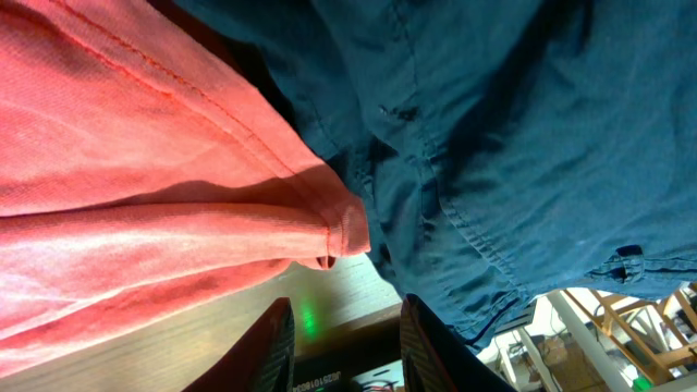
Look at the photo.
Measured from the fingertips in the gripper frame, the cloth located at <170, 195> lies 0.071 metres to the left, 0.011 metres up and 0.057 metres forward.
